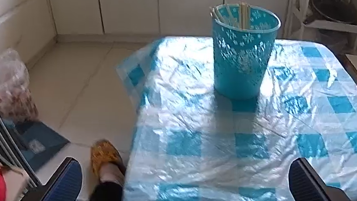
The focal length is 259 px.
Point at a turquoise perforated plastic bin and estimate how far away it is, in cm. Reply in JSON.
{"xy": [244, 52], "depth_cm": 44.3}
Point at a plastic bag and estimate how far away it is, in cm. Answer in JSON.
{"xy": [9, 88], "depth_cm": 88.8}
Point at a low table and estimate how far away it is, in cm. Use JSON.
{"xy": [269, 159], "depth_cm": 39.3}
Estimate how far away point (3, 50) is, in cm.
113.2
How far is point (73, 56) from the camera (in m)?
1.535
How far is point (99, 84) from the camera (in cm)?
130.7
